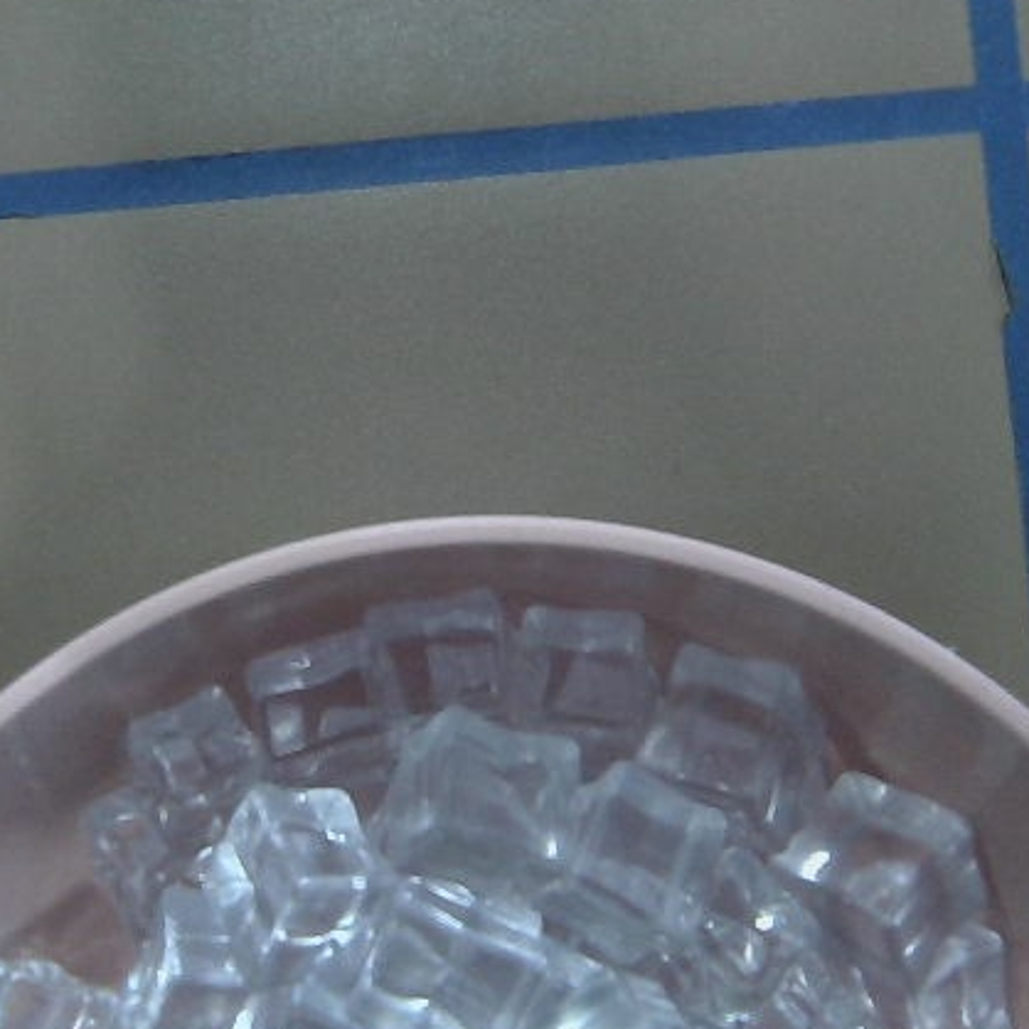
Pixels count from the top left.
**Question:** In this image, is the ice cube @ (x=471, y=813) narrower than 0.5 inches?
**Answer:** No

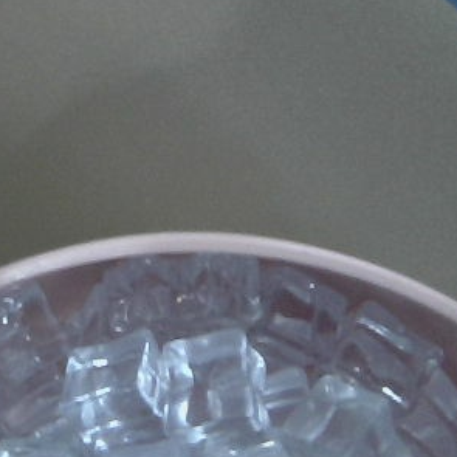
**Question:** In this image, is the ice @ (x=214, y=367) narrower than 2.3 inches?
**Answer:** Yes

